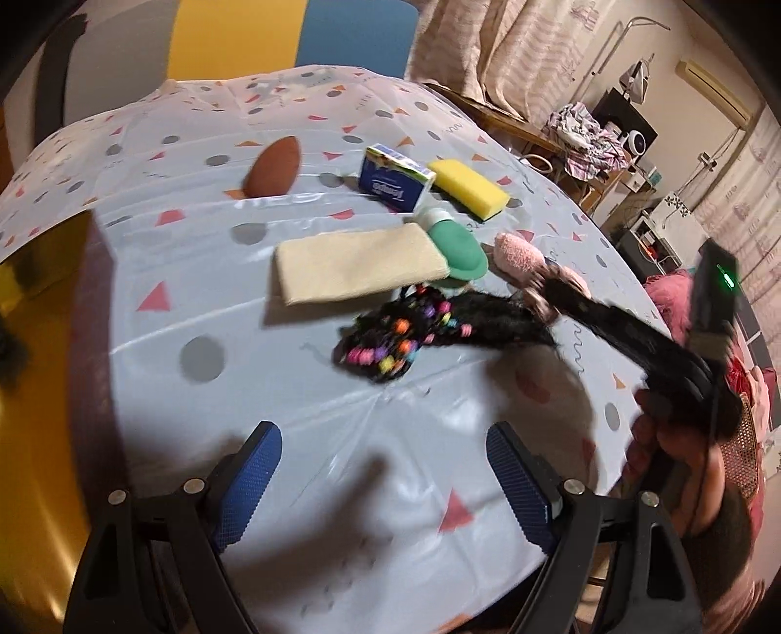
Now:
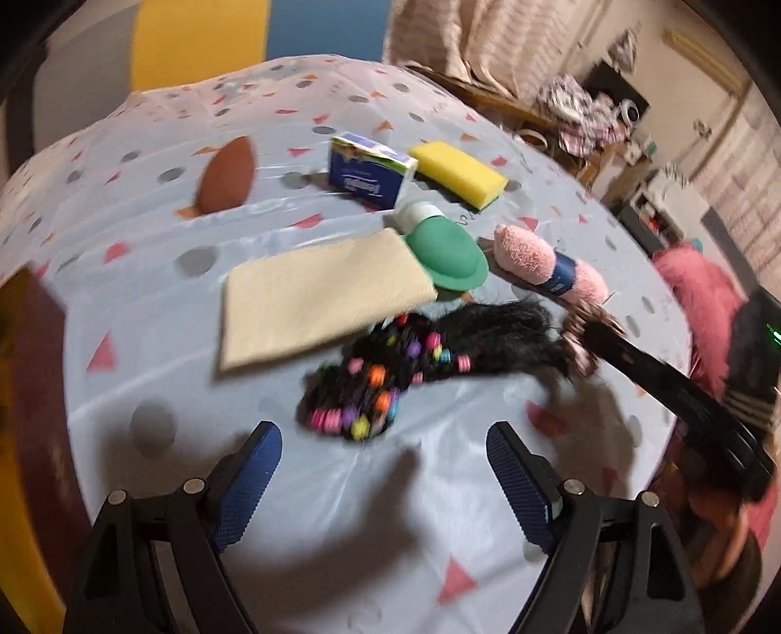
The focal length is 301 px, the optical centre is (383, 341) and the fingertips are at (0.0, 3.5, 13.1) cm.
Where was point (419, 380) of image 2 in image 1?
[430, 340]
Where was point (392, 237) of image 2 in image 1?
[416, 229]
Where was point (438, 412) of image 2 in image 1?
[444, 368]
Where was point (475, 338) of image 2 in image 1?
[476, 315]
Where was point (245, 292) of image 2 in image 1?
[296, 258]
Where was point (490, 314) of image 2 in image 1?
[488, 299]
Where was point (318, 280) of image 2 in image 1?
[359, 255]
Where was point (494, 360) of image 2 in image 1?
[491, 331]
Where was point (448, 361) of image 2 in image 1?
[454, 327]
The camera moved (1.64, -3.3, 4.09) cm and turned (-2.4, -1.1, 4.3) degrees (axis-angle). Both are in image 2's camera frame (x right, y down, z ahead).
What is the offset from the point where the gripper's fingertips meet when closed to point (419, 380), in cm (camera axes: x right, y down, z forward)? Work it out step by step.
In image 1: (430, 340)
Lens distortion: small
With the camera's turn undone = (430, 340) rotated by (2.4, 1.1, -4.3) degrees = (435, 324)
Shift in y = 324 - 380 = -56 px
Pixels from centre = 324 - 341 = -17 px
Depth = (focal length · move down - pixels from centre · move ahead) / shift = (301 · (-3.3) - (-17) · 4.09) / (-56) = (-993.3 - (-69.53)) / (-56) = -923.77 / (-56) = 16.5 cm
Right of the camera = (x - centre x) · depth / focal length = (419 - 383) · 16.5 / 301 = 2.0 cm
Down from the camera = (y - centre y) · depth / focal length = (380 - 341) · 16.5 / 301 = 2.1 cm
From the fingertips = (right, down, depth) - fingertips = (2.0, 2.1, 16.5) - (0.0, 3.5, 13.1) = (2.0, -1.4, 3.4) cm
Between the fingers? no
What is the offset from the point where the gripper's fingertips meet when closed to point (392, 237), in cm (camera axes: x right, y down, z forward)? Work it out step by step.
In image 1: (416, 229)
Lens distortion: too large to triangulate
Depth ≈ 15.9 cm
Right of the camera ≈ 0.5 cm
Down from the camera ≈ -5.7 cm
From the fingertips = (right, down, depth) - fingertips = (0.5, -5.7, 15.9) - (0.0, 3.5, 13.1) = (0.5, -9.2, 2.8) cm
Between the fingers? no
